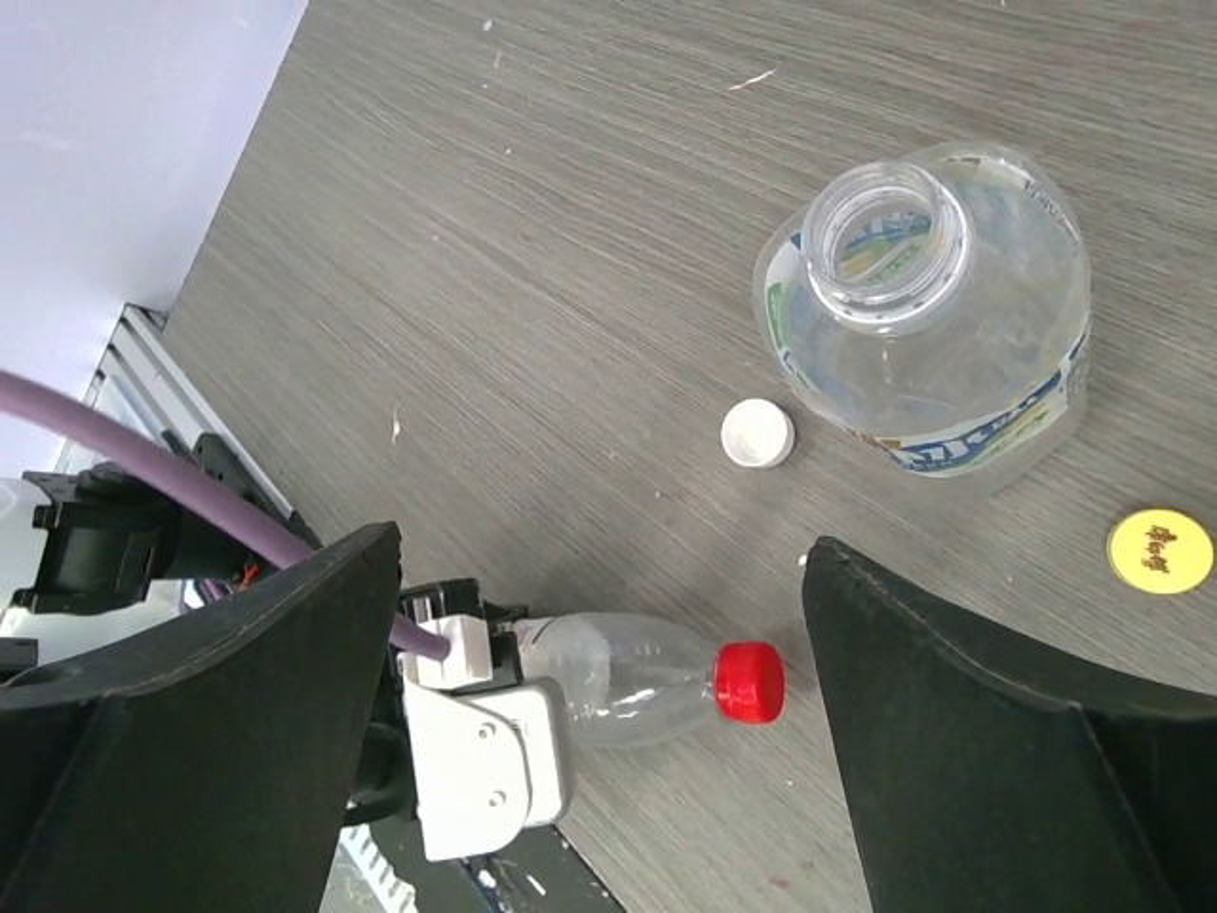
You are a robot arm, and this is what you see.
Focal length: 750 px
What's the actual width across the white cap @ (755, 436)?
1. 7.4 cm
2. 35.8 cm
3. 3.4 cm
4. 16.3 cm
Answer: 3
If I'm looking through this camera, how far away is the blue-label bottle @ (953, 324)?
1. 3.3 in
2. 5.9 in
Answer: 2
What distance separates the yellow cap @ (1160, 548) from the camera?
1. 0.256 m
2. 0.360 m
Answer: 1
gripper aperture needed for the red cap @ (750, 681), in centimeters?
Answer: 3.0 cm
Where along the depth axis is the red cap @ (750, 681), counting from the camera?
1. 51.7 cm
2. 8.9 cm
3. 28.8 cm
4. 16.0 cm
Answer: 3
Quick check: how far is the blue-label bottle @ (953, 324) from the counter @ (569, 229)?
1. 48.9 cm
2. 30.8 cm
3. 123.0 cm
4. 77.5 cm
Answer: 2
